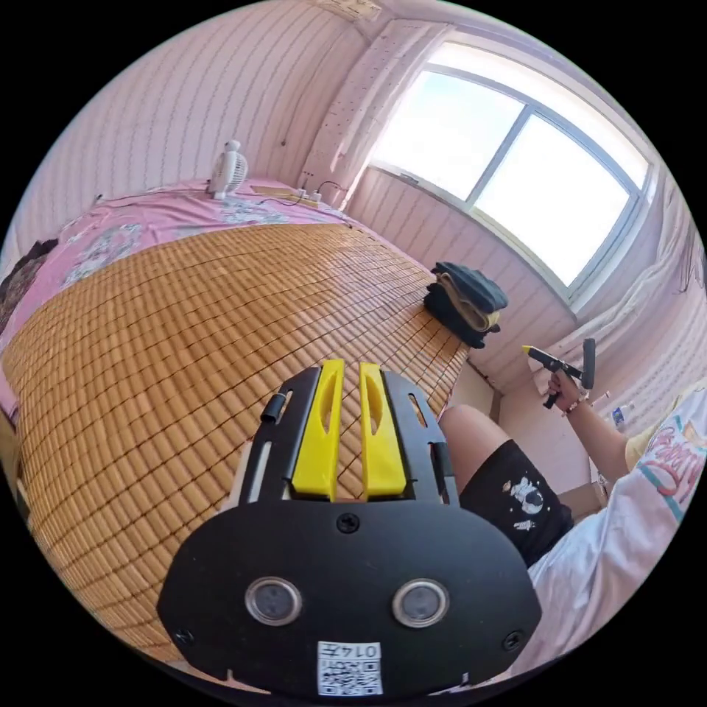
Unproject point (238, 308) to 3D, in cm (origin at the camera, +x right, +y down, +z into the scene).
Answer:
(-21.5, -9.5, 34.0)

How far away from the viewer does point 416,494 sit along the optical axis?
5.7 cm

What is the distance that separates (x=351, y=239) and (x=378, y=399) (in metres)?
0.85

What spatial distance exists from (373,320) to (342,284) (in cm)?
13.8

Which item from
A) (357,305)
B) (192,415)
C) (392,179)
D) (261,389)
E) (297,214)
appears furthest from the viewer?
(392,179)

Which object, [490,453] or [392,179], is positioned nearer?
[490,453]

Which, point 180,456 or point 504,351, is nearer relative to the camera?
point 180,456

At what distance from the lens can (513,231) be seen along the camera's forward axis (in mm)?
998

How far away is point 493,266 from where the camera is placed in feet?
3.55

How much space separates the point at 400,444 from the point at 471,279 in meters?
0.59

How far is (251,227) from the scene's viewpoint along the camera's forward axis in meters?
0.56

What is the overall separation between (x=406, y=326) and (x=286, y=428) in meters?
0.47

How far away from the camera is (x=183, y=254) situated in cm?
36.7

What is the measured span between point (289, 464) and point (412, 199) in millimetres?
1652

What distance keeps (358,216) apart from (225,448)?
175.6cm

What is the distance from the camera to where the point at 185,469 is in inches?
6.61

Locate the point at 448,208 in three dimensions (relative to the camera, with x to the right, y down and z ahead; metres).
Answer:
(0.612, -1.004, 1.063)

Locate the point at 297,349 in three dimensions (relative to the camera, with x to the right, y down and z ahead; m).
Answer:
(-0.096, -0.019, 0.334)

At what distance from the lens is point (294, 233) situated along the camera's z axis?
626 millimetres

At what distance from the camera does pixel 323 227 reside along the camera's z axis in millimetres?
771

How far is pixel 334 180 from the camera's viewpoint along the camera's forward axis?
1244mm

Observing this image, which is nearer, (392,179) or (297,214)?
(297,214)

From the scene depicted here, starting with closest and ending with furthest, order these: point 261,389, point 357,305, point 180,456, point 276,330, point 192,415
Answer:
point 180,456 < point 192,415 < point 261,389 < point 276,330 < point 357,305
